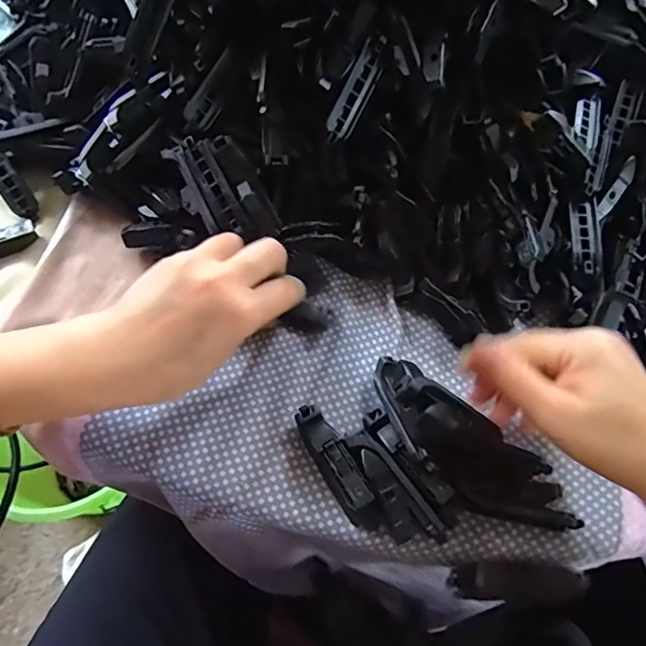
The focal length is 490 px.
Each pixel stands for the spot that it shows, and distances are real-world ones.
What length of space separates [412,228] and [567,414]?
16.0 centimetres

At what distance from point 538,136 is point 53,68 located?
1.140 ft

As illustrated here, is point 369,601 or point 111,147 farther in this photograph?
point 369,601

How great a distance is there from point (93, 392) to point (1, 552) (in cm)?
96.8

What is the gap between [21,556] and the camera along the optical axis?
962 mm

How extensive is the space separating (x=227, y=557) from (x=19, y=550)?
2.701 feet

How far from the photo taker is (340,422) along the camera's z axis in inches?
11.86

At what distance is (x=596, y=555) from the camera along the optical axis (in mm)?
280

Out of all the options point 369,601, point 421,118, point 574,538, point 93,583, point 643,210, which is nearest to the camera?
point 574,538

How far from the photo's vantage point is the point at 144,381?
9.87 inches

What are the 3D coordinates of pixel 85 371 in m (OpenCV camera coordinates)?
(-0.115, 0.023, 0.239)

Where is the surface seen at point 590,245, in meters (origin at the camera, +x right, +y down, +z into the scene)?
(0.180, -0.052, 0.332)

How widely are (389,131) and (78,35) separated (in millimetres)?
231

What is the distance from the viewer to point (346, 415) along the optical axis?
0.30 meters

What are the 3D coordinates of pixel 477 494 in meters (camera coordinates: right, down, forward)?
(0.085, 0.095, 0.274)

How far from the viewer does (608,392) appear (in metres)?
0.23

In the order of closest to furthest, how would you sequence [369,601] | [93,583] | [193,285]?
1. [193,285]
2. [93,583]
3. [369,601]

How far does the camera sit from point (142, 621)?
46.7 centimetres

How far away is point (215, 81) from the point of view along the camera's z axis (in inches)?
12.68

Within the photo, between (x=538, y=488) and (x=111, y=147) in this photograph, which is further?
(x=111, y=147)

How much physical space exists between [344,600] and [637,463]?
80.3cm

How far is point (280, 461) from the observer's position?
0.942ft

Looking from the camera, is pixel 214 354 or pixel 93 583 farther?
pixel 93 583
